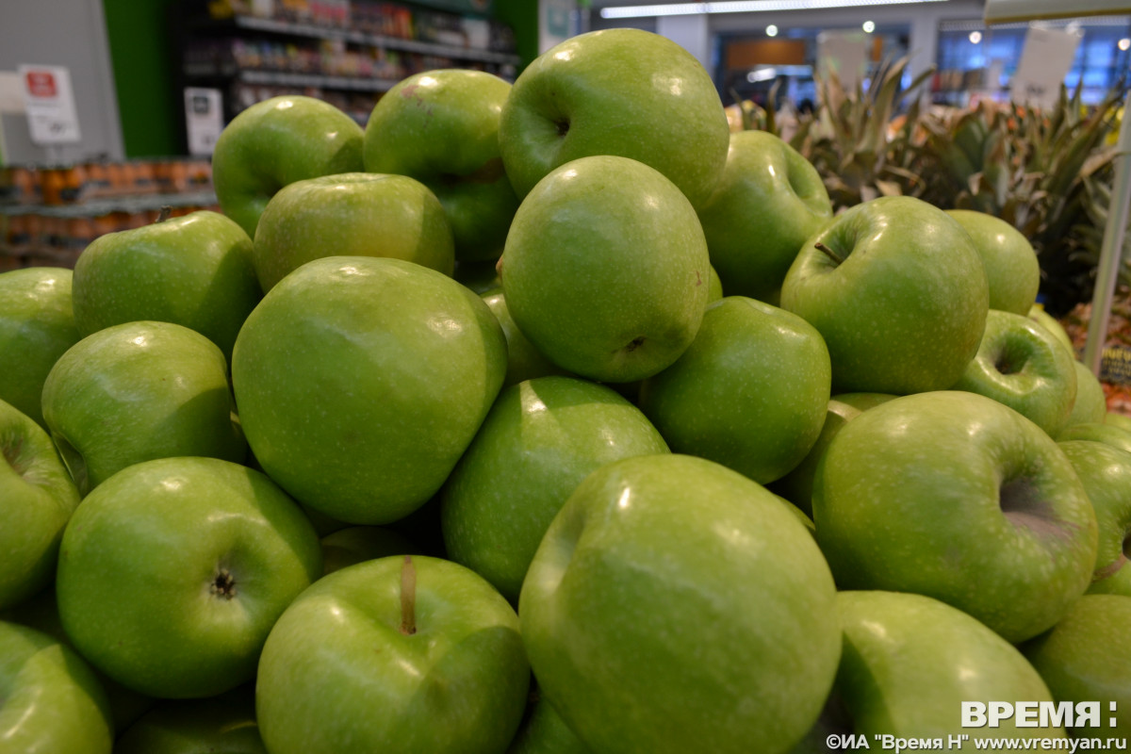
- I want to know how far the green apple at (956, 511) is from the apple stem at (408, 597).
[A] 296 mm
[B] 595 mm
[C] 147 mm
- [C]
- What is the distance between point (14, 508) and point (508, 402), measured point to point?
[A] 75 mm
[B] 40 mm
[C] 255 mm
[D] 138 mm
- [D]
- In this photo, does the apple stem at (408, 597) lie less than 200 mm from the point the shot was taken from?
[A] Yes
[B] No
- [B]
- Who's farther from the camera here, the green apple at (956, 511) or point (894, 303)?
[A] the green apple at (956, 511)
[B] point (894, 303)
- [B]
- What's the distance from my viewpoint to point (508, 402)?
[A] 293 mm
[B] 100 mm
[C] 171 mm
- [A]
